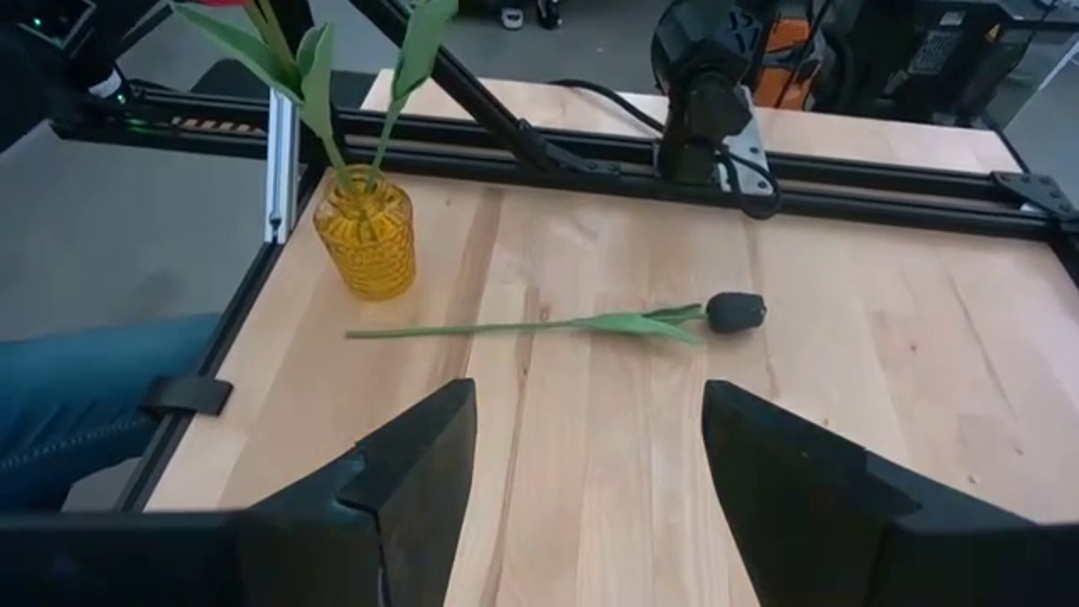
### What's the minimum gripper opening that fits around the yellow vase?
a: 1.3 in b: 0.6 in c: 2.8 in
c

